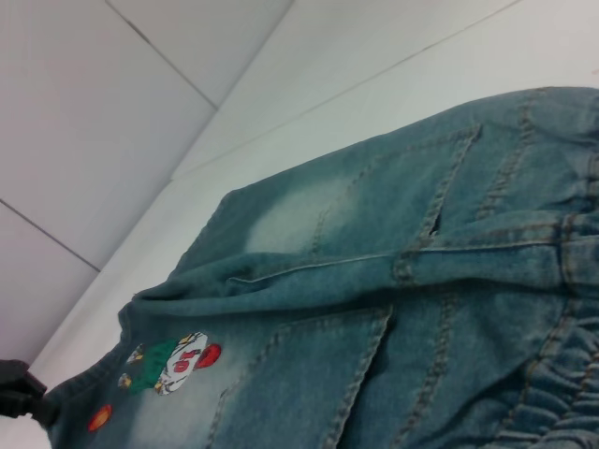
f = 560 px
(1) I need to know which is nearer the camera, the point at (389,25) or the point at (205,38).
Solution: The point at (389,25).
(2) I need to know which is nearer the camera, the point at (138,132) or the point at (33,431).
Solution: The point at (33,431).
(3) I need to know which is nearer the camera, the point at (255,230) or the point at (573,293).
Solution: The point at (573,293).
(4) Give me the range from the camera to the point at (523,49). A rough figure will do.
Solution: 0.43 m.
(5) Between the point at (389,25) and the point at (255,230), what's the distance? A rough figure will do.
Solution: 0.32 m.
